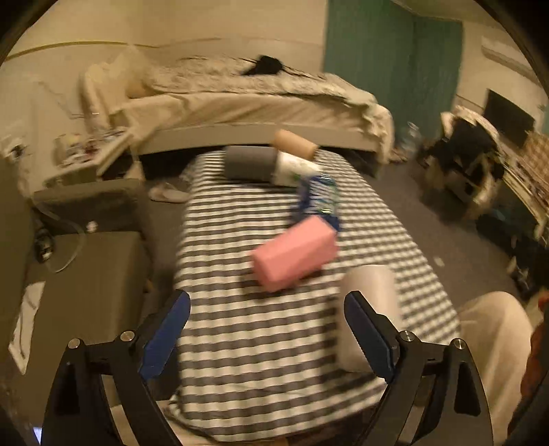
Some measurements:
> So how far away from us is the point at (115, 214) in this picture?
0.55 m.
> Looking at this photo, is the point at (235, 345) or the point at (212, 98) farther from where the picture was taken?
The point at (212, 98).
> What's the distance to the point at (295, 69) from the camera position?
1.54 m.
